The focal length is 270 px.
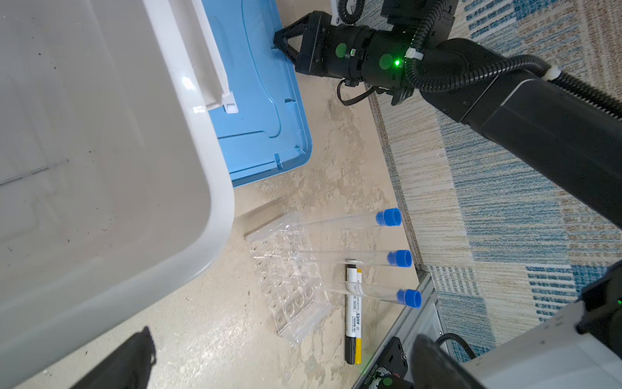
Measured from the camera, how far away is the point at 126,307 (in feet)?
0.30

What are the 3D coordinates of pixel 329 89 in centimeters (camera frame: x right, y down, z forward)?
(2.9, -17.9, 49.5)

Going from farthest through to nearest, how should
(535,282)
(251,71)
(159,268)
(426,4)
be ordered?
(535,282) → (251,71) → (426,4) → (159,268)

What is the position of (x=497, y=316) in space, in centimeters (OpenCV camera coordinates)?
(40.0, 24.9, 62.6)

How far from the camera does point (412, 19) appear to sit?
295mm

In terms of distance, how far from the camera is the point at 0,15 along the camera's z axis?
183 mm

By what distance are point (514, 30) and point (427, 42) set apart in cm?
30.4

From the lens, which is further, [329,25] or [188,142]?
[329,25]

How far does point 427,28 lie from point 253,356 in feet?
1.26

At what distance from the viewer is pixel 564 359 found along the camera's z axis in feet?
0.87

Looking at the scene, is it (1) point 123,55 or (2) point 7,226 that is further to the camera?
(2) point 7,226

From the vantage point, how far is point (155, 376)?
235mm

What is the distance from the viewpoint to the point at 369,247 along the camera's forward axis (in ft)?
1.70

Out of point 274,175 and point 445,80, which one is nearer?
point 445,80

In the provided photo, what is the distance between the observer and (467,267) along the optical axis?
2.073 ft

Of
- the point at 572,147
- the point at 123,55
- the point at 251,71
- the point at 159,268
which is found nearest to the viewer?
the point at 159,268

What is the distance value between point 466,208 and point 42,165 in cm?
67.3

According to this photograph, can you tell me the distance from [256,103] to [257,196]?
0.397ft

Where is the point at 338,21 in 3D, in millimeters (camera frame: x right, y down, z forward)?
(32, -203, 342)

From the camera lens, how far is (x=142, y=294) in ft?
0.31

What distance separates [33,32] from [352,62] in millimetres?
311

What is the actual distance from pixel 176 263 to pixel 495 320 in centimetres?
73.2

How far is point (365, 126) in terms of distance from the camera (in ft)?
1.86
